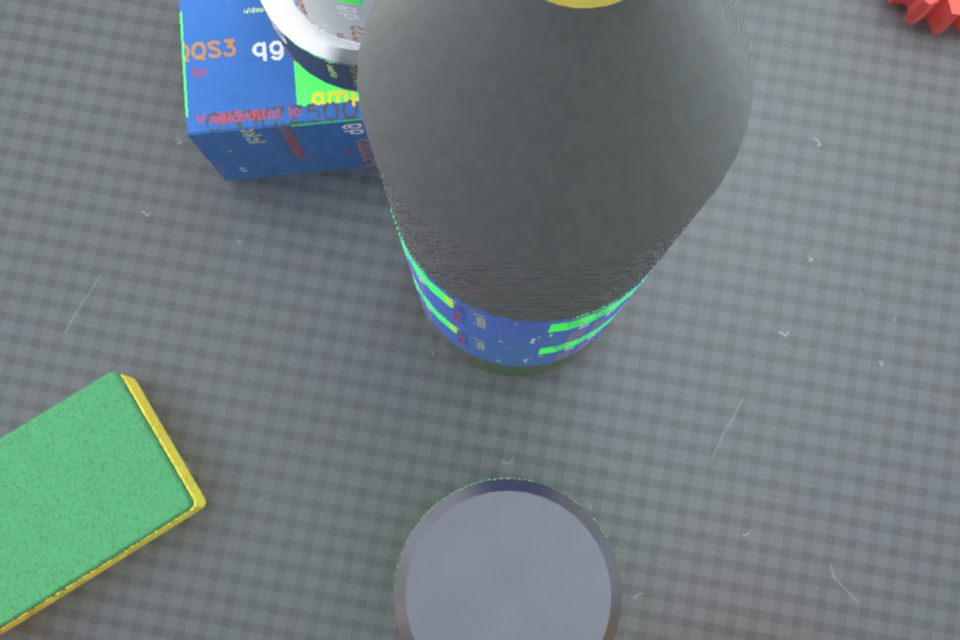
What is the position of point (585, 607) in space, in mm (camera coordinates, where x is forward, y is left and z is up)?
(330, -34, -92)

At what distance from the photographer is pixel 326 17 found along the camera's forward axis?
353 millimetres

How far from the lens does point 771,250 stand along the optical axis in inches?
18.14

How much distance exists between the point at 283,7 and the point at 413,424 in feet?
0.592

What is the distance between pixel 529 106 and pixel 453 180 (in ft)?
0.095

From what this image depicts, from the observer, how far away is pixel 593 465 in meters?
0.446

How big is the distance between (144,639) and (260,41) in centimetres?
25.2

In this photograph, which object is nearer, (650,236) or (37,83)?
(650,236)

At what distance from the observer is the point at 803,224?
463 millimetres

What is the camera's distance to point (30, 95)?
18.59 inches

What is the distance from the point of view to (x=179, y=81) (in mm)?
473

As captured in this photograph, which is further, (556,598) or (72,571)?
(72,571)

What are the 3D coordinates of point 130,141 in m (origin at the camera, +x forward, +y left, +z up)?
(0.469, 0.159, 0.081)

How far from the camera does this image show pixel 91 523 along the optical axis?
0.418m

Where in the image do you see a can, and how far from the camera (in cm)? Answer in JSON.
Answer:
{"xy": [507, 568], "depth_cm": 33.2}

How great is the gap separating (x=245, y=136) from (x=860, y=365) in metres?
0.279

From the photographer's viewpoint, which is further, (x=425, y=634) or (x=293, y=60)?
(x=293, y=60)

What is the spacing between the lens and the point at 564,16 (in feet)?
0.551
